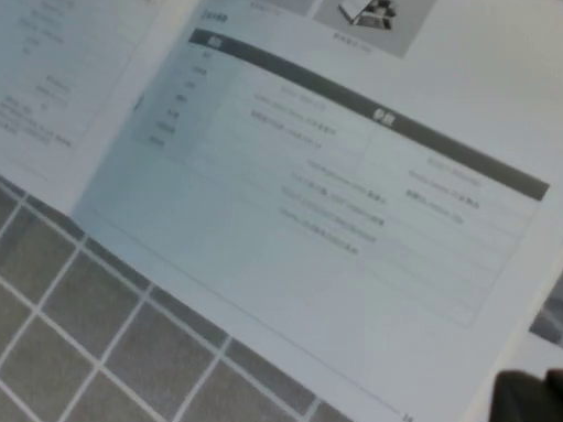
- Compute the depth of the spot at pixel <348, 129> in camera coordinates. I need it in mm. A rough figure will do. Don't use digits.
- two hundred seventy-four millimetres
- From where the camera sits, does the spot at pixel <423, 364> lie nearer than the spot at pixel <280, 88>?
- yep
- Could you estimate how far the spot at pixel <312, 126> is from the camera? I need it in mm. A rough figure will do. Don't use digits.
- two hundred eighty millimetres
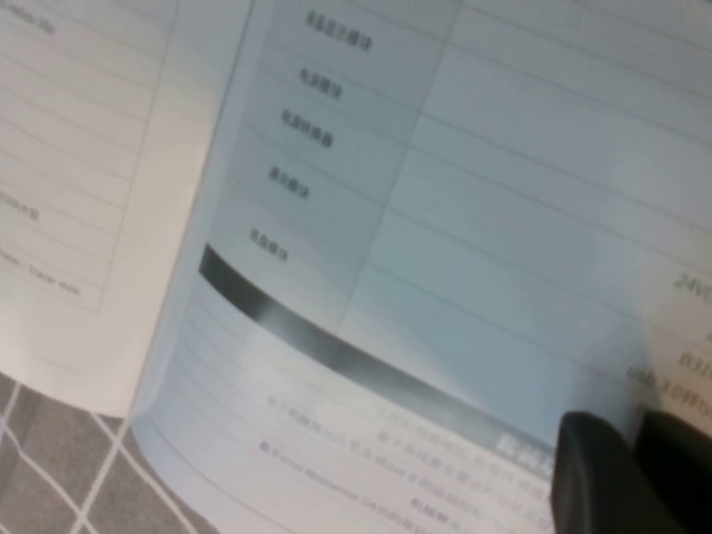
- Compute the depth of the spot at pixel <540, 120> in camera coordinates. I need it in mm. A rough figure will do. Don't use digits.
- one hundred fifteen millimetres
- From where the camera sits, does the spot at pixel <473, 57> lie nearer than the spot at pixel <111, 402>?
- yep
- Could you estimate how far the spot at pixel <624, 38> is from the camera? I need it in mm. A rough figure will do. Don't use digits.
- one hundred seven millimetres
